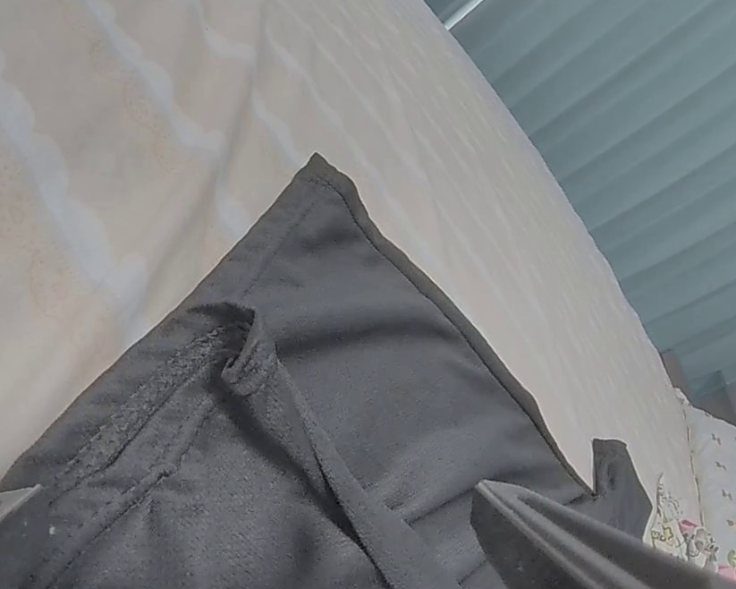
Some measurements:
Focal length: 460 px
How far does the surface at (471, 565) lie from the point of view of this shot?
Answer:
Around 21.3 centimetres.
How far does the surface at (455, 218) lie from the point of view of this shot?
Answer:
Around 41.6 centimetres.
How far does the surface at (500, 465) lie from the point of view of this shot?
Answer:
Around 27.0 centimetres.
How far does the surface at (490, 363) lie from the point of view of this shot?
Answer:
Around 31.6 centimetres.
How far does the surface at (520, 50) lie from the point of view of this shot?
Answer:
Around 139.9 centimetres.
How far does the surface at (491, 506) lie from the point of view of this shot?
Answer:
Around 9.3 centimetres.
